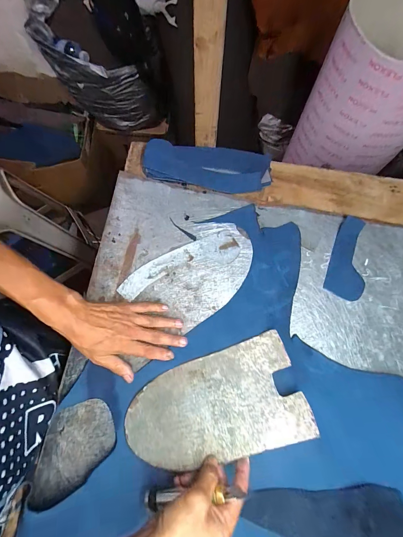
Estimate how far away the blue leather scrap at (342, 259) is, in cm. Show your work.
Endpoints: (359, 219), (340, 298)
Physical size ≈ 13.8 cm
Apparent size = √((359 - 340)² + (298 - 219)²) = 81 px
Focal length ≈ 270 px
Depth = focal length · physical size / apparent size = 270 · 13.8 / 81 = 46.0 cm
